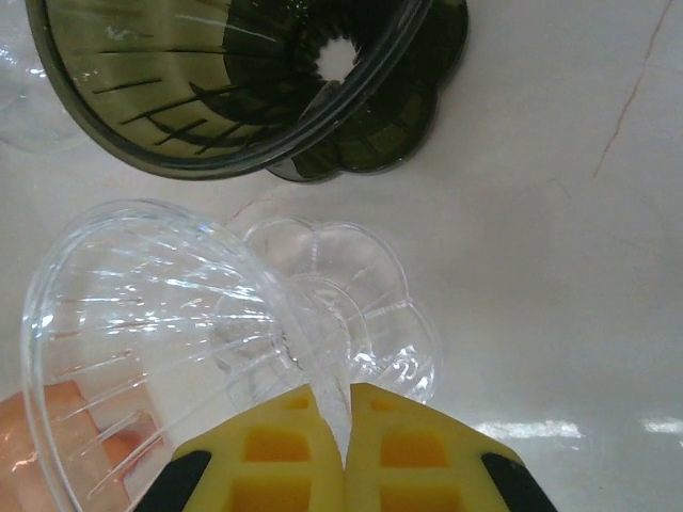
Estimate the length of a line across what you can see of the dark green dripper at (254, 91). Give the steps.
Actual size: about 11.0 cm
Edge pixels: (56, 91), (438, 91)
Size in the image = 438 - 56 = 382 px
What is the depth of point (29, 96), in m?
0.222
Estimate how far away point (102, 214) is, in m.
0.210
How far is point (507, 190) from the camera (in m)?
0.143
